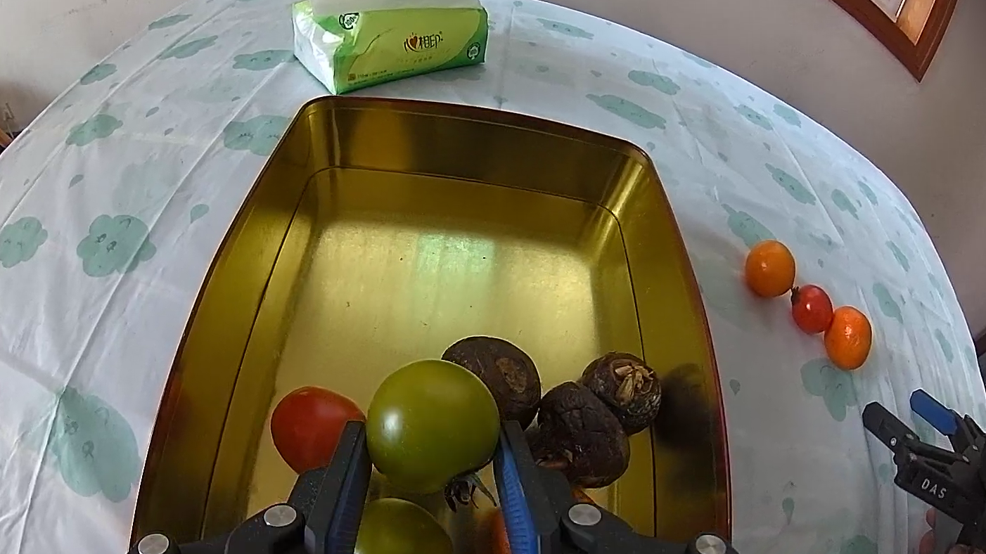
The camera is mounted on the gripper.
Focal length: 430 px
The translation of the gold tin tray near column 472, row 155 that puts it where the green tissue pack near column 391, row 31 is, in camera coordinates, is 4.9 centimeters left, 11.4 centimeters up and 3.6 centimeters forward.
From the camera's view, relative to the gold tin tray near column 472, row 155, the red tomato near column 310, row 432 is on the left.
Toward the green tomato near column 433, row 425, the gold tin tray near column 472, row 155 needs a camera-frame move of 2.0 centimeters left, 11.2 centimeters down and 11.3 centimeters back.
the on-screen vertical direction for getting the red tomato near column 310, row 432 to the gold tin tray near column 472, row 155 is up
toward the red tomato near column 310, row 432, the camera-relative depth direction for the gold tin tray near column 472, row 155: closer
